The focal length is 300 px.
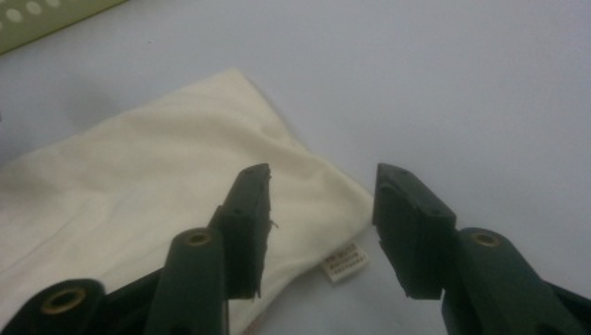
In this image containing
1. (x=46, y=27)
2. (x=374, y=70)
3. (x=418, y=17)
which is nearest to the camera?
(x=374, y=70)

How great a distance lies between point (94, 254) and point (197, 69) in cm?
14.1

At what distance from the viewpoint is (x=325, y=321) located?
122 mm

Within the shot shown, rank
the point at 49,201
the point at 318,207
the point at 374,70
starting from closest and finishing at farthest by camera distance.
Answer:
the point at 318,207, the point at 49,201, the point at 374,70

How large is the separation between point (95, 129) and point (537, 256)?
22.2 centimetres

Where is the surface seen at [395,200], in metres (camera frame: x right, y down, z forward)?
(0.027, 0.009, 0.081)

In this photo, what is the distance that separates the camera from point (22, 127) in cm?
19.8

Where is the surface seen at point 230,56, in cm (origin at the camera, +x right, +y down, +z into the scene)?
(-4.8, -8.2, 22.5)

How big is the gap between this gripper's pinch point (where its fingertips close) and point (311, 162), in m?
0.032

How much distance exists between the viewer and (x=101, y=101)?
20.8 centimetres

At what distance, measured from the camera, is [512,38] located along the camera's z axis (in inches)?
8.39

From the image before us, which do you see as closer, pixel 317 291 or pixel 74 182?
pixel 317 291

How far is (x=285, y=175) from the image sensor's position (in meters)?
0.147

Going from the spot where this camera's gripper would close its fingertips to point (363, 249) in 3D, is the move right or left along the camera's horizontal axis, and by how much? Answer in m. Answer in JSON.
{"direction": "right", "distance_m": 0.022}

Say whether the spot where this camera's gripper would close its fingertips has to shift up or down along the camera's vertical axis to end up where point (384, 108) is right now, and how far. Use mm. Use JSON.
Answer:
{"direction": "up", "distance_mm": 43}

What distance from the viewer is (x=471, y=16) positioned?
9.15 inches

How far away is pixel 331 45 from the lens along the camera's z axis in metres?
0.224

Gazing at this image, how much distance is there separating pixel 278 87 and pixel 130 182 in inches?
4.18

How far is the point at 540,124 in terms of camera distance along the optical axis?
0.169 meters

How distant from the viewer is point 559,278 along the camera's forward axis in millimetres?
124

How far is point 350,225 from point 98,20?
11.60 inches

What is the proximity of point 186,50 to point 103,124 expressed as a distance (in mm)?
99

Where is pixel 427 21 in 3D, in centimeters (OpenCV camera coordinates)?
(10.2, -11.2, 23.2)

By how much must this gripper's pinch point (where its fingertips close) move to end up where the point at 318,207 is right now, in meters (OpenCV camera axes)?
(0.001, 0.010, 0.013)

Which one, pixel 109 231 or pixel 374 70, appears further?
pixel 374 70

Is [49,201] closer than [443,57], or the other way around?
[49,201]

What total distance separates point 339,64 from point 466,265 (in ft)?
0.574
